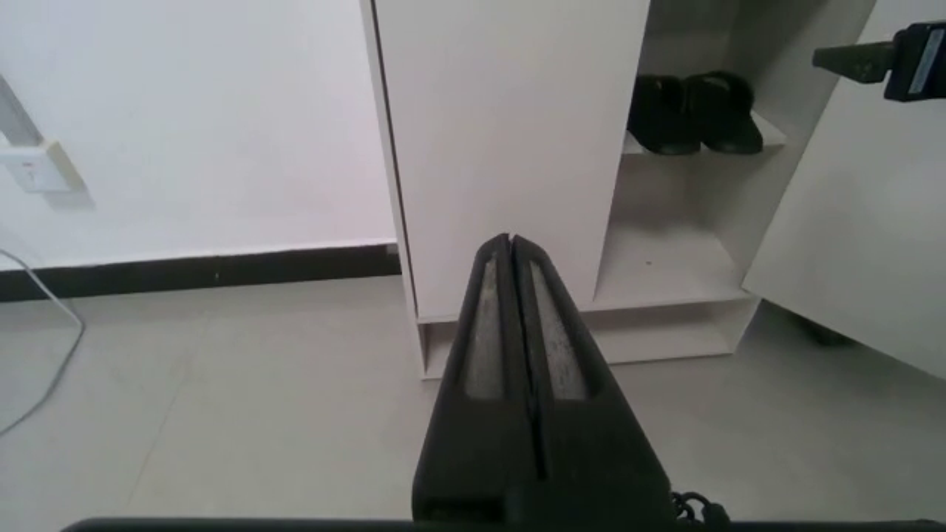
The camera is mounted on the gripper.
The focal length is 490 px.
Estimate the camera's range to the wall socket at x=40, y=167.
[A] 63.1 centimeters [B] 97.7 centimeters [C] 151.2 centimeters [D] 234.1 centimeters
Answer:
A
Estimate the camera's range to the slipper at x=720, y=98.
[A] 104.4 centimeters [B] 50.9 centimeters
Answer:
B
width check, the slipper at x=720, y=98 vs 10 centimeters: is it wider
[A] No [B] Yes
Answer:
A
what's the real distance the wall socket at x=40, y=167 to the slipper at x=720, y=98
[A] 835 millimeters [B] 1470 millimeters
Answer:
A
